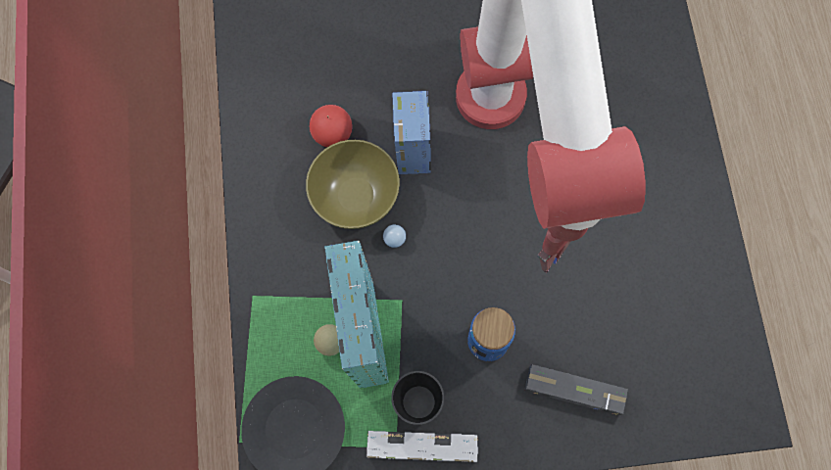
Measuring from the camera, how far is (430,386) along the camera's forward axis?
4.775ft

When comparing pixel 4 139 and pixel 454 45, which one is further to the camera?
pixel 4 139

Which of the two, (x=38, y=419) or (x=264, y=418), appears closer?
(x=38, y=419)

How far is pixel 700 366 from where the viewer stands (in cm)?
149.2

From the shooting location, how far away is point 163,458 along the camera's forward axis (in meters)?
1.870

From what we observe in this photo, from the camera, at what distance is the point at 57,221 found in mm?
1455

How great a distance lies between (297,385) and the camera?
1484mm

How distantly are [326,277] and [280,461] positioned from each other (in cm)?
34.5

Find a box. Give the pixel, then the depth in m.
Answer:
(356, 315), 1.232 m

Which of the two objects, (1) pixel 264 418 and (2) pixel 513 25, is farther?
(1) pixel 264 418

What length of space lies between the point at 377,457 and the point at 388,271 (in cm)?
34.5

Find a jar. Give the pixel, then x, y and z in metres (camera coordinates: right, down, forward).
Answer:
(491,334), at (0.127, 0.166, 1.370)

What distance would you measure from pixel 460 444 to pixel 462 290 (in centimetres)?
28.5

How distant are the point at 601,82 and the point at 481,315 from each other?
53.4cm

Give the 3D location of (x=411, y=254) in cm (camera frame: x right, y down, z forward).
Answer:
(-0.8, 3.6, 156.4)

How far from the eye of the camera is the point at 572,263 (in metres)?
1.551

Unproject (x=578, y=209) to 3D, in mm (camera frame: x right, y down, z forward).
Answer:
(190, -30, 956)

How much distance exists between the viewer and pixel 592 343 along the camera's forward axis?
1.509 meters

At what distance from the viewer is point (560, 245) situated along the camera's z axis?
113.8cm
